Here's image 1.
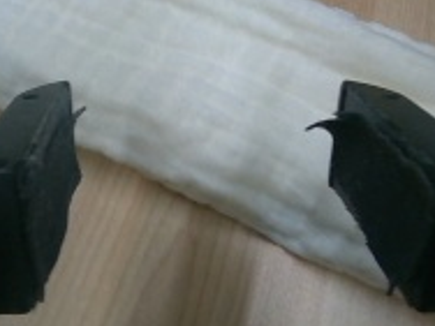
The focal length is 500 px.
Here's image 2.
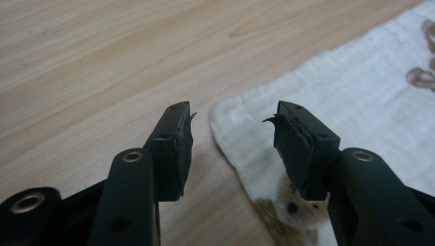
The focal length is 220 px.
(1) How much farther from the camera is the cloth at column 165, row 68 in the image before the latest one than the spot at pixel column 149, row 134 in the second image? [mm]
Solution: 28
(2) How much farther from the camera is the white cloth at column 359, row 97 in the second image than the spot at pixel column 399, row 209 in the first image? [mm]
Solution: 48
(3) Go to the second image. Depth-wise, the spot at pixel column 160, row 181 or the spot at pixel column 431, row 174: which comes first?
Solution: spot at pixel column 160, row 181
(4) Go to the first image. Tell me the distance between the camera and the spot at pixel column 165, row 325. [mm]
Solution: 127
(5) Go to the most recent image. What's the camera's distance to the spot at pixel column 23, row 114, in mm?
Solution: 128
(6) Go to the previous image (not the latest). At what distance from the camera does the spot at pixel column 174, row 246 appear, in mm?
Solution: 134
